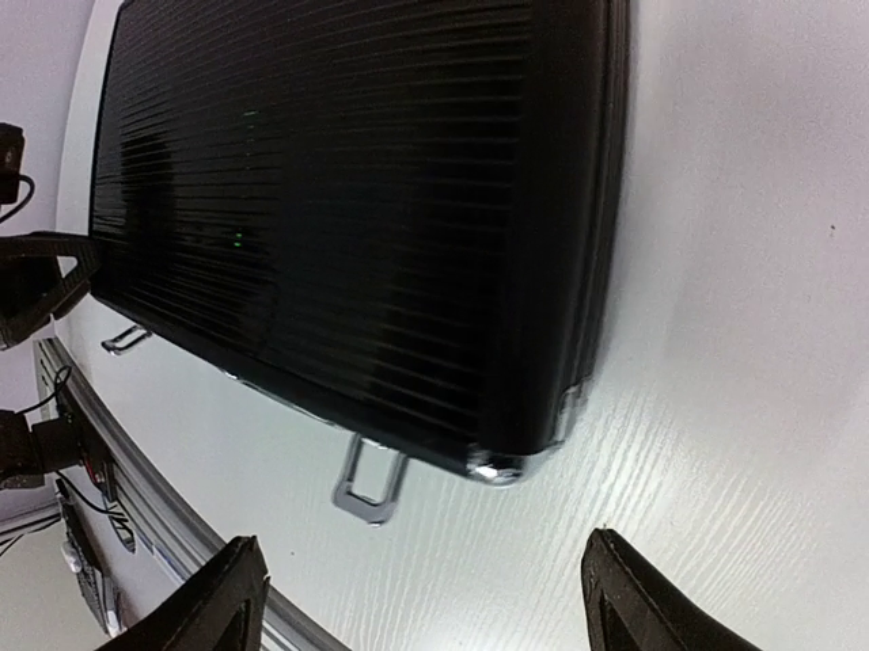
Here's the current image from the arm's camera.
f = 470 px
Robot self-check: advance 7 in in gripper direction; still short of the silver latch seen at x=370, y=482?
a) No b) Yes
a
how far left or right do the fingers have to go to be in line with the silver latch seen at x=370, y=482
a) 1.0 in to the right b) 1.0 in to the left
b
